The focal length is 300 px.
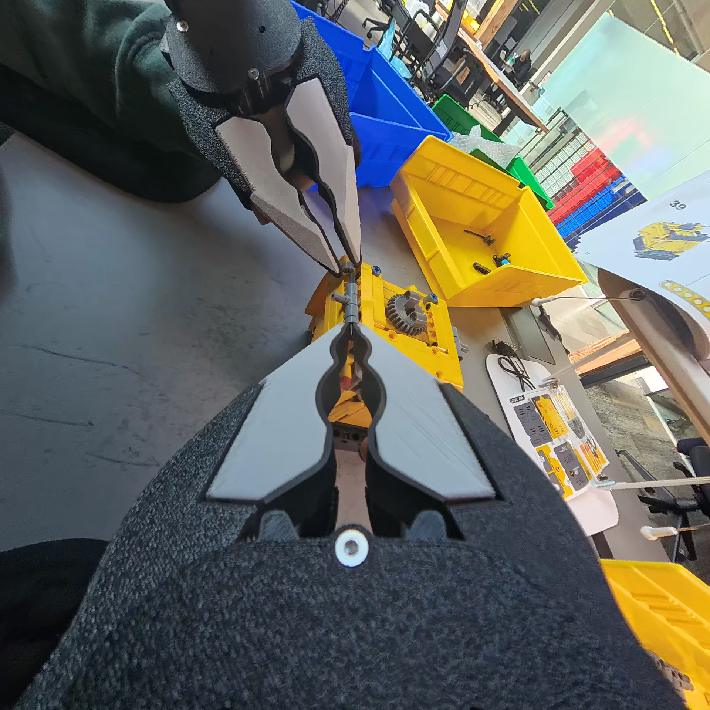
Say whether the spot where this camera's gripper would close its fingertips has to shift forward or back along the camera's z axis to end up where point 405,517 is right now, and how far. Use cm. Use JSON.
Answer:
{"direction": "back", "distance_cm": 8.0}

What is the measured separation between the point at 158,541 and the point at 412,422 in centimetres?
6.1

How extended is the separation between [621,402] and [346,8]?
4.986 meters

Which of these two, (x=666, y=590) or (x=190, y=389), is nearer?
(x=190, y=389)

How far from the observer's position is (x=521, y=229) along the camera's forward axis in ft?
1.836

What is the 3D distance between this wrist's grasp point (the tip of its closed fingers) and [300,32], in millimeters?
162

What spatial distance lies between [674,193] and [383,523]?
0.433 metres

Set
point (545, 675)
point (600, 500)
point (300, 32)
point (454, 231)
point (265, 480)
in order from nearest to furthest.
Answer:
point (545, 675) → point (265, 480) → point (300, 32) → point (600, 500) → point (454, 231)

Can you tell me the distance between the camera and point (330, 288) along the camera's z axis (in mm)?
191

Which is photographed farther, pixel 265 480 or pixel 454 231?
pixel 454 231

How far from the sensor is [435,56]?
276.5cm

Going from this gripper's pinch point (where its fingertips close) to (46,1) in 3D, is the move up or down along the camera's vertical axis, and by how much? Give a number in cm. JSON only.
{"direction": "up", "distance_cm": 22.0}

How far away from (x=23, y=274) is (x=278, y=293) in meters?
0.161

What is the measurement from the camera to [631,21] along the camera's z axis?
3841 mm

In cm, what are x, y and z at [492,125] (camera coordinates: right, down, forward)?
(191.5, -318.9, 414.0)

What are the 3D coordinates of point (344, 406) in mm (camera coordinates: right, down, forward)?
(-6, 29, 169)

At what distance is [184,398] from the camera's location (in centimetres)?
19.3

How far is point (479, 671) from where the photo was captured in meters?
0.039

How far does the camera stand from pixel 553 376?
0.411 m

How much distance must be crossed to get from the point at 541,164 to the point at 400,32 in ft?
13.616

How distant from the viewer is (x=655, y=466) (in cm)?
229.7

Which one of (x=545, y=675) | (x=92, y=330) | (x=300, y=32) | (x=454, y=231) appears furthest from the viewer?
(x=454, y=231)

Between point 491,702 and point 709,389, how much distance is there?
1.111ft

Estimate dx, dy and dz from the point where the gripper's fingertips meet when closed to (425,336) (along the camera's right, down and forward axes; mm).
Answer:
(44, 3, 34)

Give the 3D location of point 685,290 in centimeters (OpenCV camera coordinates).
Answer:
(26.8, -5.2, 24.2)

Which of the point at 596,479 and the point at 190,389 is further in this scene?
the point at 596,479

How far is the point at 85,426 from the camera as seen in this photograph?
6.35 inches
